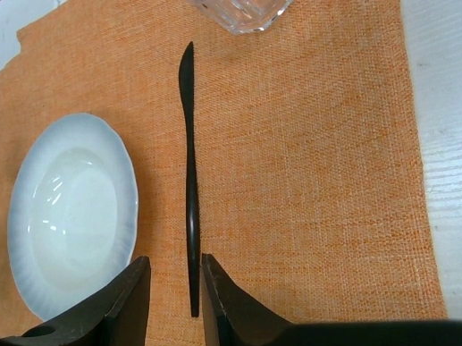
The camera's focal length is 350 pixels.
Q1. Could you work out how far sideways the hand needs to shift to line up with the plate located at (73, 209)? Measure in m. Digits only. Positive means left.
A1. 0.102

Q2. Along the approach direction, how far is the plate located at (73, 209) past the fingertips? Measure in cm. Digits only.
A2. 13.9

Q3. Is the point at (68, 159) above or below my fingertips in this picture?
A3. above

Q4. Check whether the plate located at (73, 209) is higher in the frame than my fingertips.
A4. yes

